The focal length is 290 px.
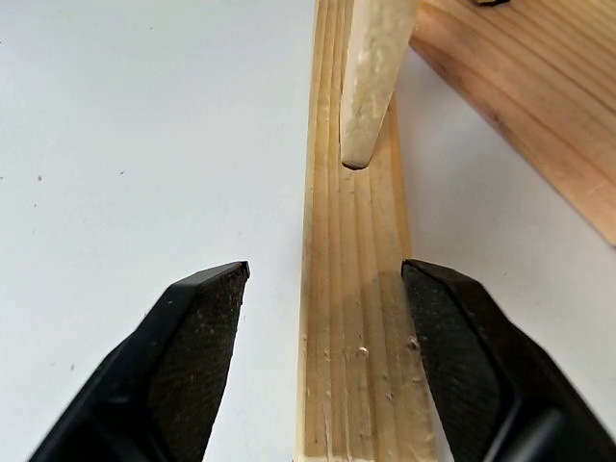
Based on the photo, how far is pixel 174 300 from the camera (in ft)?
0.220

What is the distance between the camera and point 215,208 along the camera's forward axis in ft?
0.427

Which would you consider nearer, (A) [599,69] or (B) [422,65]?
(A) [599,69]

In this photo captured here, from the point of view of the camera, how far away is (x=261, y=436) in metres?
0.096

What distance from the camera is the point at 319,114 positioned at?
0.439ft

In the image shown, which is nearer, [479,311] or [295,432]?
[479,311]

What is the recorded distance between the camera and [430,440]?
82 millimetres

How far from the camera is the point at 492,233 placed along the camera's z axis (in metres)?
0.122

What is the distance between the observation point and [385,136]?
5.20 inches

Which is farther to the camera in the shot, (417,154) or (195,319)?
(417,154)

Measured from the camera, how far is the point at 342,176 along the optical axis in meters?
0.121

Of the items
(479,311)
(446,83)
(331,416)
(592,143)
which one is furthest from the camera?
(446,83)

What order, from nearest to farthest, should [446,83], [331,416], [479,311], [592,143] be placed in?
1. [479,311]
2. [331,416]
3. [592,143]
4. [446,83]

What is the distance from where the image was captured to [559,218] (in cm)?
12.4

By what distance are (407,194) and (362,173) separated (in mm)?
25

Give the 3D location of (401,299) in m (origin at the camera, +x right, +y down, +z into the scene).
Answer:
(0.029, 0.017, 0.099)

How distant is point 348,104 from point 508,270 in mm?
89

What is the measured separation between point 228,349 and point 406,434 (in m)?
0.056

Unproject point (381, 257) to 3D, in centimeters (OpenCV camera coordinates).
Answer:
(2.4, 0.3, 10.6)

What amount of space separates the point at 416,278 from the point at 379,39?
0.067 metres

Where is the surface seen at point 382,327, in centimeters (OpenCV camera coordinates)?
(2.1, 2.5, 9.5)

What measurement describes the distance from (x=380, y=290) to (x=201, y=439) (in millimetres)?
66

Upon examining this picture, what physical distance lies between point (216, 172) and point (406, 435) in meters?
0.127
